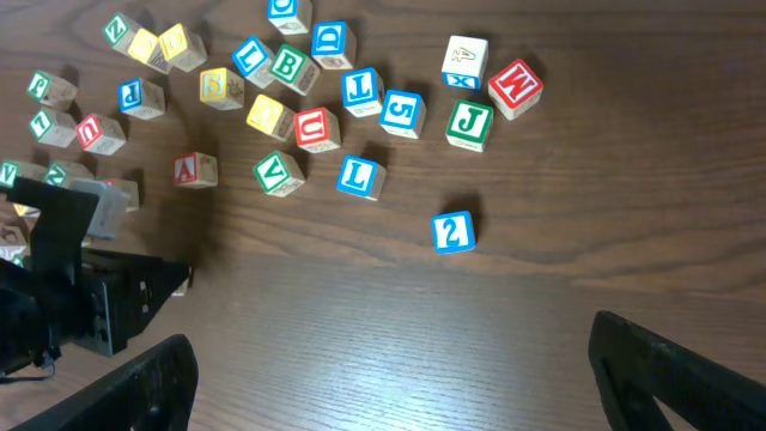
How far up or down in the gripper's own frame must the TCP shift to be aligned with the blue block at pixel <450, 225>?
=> down by 0.062 meters
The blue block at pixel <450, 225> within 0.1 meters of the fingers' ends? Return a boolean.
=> false
